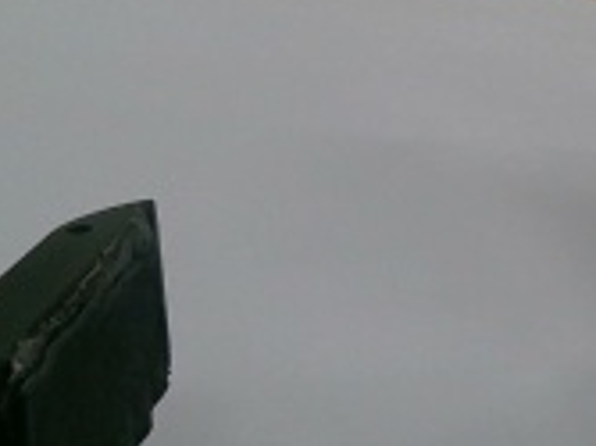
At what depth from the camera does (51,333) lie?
0.243 ft

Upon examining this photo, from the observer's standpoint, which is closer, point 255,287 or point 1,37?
point 255,287

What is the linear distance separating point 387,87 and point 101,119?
0.381ft

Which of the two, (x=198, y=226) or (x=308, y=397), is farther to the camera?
(x=198, y=226)

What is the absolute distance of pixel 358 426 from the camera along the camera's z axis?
0.574 feet

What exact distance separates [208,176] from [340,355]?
0.073 metres

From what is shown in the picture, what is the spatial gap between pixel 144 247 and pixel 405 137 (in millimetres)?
197

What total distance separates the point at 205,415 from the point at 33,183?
0.083 metres

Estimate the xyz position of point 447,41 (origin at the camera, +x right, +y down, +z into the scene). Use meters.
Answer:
(0.071, -0.085, 0.357)

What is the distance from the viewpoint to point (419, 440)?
176 mm

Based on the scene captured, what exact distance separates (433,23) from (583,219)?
0.470ft

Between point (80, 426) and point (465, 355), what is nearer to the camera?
point (80, 426)

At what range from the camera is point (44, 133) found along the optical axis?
0.230m

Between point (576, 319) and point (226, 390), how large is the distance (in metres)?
0.110

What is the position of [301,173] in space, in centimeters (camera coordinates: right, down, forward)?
(0.2, -1.6, 24.6)

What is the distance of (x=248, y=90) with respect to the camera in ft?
0.902

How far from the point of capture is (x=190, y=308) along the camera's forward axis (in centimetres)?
19.1

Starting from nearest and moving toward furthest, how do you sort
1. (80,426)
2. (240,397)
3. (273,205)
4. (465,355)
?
1. (80,426)
2. (240,397)
3. (465,355)
4. (273,205)

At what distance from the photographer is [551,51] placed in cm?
38.3

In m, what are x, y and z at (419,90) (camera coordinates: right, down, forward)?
(0.049, -0.053, 0.309)

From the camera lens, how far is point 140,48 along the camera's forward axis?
0.279 meters

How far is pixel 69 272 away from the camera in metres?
0.082

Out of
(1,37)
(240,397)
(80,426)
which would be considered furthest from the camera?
(1,37)
